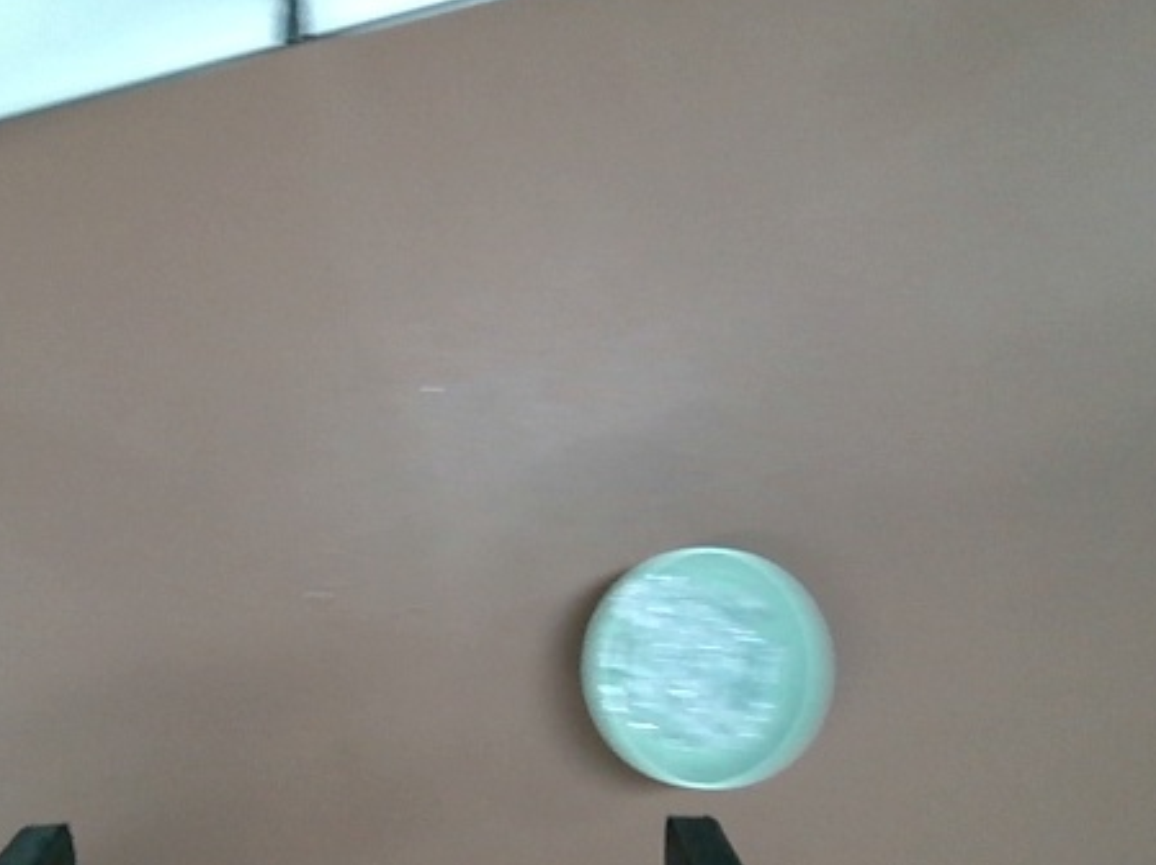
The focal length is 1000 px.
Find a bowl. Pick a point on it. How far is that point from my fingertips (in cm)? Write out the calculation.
Where the fingertips would meet: pixel (372, 837), depth: about 16.4 cm
Bowl: pixel (711, 668), depth: about 58.4 cm
Forward = object depth - fingertip depth = 58.4 - 16.4 = 42.0 cm
Right of the fingertips: about 17.1 cm
Down from the fingertips: about 5.3 cm
Total distance = sqrt(forward^2 + right^2 + down^2) = sqrt(42.0^2 + 17.1^2 + 5.3^2) = 45.7 cm
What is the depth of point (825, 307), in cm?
63.0
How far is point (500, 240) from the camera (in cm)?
61.5
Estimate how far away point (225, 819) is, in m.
0.580
